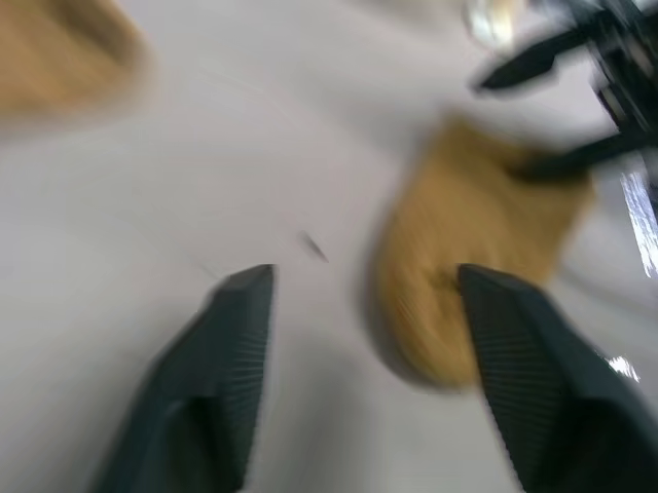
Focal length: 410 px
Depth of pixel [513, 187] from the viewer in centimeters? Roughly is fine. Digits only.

20

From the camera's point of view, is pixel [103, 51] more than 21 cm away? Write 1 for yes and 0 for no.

0

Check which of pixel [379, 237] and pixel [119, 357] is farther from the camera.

pixel [379, 237]

